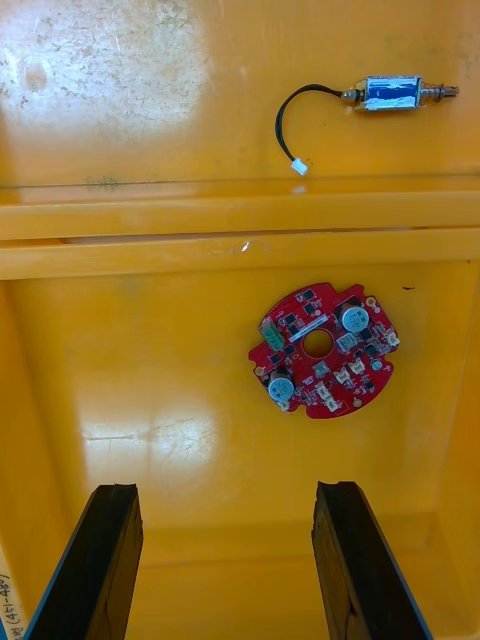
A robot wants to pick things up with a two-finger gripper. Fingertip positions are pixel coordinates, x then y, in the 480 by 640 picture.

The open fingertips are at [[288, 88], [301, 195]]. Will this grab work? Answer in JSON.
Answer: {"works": true}

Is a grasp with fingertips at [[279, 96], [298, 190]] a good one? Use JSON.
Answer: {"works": true}

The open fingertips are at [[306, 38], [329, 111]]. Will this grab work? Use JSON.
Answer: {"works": false, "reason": "misses"}

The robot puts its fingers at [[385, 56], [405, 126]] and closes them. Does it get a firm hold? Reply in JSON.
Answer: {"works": true}

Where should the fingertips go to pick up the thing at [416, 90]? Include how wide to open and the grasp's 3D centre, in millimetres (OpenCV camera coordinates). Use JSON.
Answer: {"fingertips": [[394, 133], [403, 56]], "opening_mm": 37, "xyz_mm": [91, -116, 210]}

